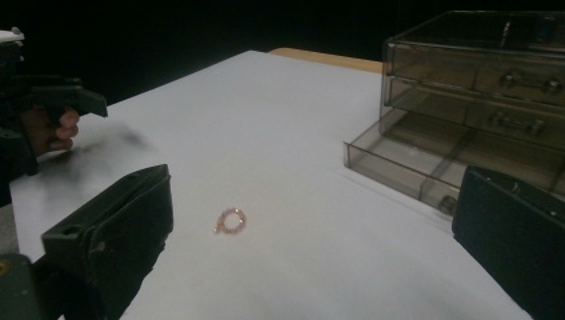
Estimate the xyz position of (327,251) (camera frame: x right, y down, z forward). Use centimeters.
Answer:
(3.4, 6.9, 21.8)

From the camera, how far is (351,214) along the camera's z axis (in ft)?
0.800

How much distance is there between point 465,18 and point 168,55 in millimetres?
610

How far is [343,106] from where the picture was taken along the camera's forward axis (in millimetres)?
400

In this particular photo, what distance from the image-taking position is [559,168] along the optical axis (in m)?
0.225

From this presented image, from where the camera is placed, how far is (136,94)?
0.667 meters

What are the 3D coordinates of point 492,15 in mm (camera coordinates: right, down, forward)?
(237, -163, 324)

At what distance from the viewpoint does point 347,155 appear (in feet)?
0.926

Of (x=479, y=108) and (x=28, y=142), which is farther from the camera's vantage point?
(x=28, y=142)

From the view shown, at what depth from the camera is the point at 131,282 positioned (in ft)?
0.225

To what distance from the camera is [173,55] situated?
2.295 ft

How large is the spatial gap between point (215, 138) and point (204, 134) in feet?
0.076

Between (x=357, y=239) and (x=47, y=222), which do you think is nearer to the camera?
(x=357, y=239)

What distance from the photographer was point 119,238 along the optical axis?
0.209 ft

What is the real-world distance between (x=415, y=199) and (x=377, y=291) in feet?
0.305

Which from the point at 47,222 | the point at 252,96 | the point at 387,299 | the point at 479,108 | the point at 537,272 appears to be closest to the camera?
the point at 537,272

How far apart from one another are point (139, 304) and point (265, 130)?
0.785 ft
